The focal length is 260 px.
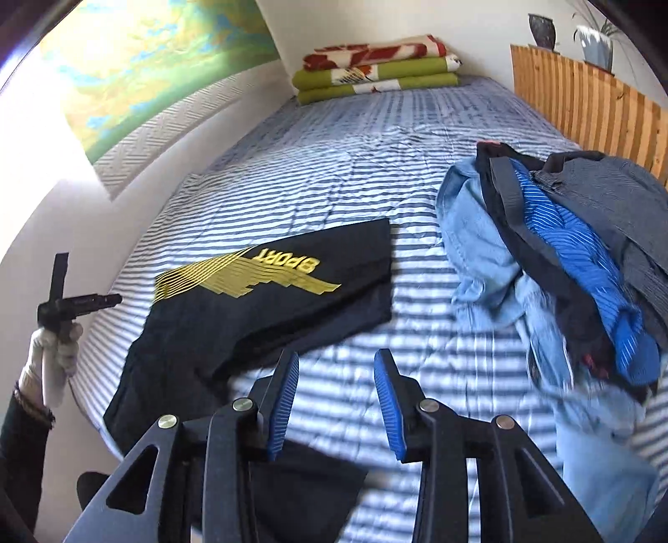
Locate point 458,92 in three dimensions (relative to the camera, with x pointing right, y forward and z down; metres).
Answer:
(0.531, 0.770, -0.843)

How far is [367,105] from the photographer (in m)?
0.841

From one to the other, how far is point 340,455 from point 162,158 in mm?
1026

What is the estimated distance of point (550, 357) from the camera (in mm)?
165

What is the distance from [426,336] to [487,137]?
54.9cm

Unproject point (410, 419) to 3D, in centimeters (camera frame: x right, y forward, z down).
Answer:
(2.4, 7.3, 4.3)

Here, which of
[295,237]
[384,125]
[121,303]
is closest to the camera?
[295,237]

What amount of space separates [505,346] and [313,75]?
1370 millimetres

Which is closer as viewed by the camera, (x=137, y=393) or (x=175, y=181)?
(x=137, y=393)

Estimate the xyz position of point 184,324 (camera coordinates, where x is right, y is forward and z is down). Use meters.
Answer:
(-0.252, 0.373, 0.060)

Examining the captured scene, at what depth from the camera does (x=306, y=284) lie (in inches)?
13.58

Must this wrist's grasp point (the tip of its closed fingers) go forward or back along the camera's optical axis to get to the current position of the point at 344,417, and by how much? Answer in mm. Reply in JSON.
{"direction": "forward", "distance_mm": 106}

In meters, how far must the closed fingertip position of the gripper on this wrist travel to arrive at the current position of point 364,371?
0.142

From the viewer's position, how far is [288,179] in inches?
22.43

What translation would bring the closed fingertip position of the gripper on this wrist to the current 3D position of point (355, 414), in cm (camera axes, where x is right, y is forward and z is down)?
(1.9, 10.5, 8.9)

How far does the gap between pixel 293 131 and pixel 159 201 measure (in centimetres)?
57.5

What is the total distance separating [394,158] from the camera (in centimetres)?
49.3

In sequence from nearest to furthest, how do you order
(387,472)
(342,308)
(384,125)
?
(387,472)
(342,308)
(384,125)

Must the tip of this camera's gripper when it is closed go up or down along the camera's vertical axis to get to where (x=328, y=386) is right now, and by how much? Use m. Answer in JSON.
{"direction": "down", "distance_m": 0.068}

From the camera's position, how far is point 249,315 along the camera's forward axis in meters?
0.345

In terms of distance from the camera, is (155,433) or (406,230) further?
(406,230)

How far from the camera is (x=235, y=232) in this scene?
50.2 cm

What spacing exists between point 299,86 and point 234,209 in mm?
973

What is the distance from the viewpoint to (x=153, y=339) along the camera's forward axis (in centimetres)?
37.1

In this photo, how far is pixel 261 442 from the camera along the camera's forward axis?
2.56 inches

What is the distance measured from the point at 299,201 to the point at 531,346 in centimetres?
46.1

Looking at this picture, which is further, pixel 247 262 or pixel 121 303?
pixel 121 303
